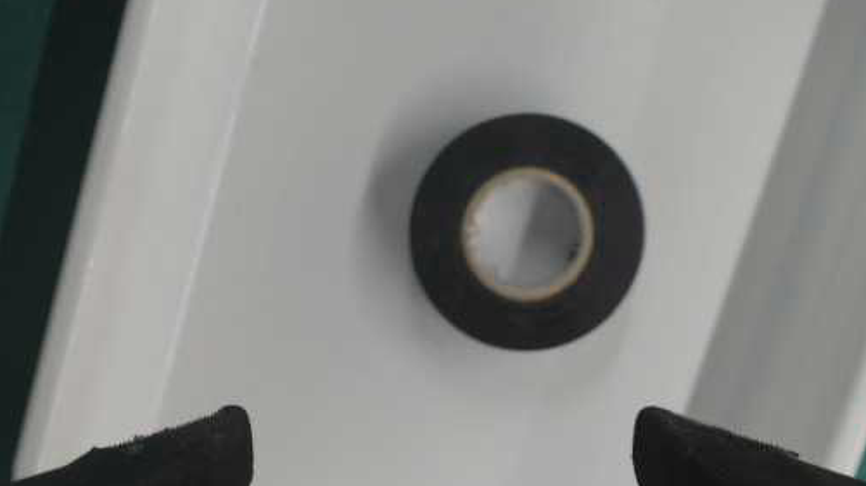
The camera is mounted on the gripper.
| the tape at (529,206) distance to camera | 32.3 centimetres |
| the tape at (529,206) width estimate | 6.5 centimetres |
